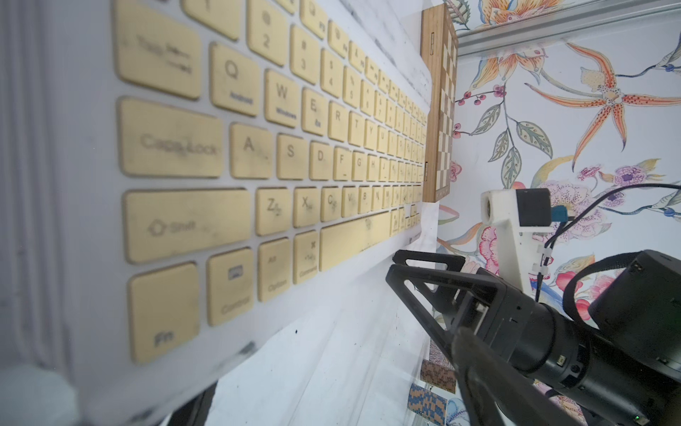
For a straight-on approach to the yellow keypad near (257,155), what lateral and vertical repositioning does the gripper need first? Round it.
1 in left, 3 in up.
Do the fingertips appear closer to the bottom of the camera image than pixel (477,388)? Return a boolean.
False.
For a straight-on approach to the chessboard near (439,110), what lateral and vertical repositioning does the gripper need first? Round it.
5 in right, 2 in up.
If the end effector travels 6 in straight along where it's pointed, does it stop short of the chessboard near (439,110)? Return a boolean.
True
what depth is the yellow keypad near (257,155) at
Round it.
Around 3 in.
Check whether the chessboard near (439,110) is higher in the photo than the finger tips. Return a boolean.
True.
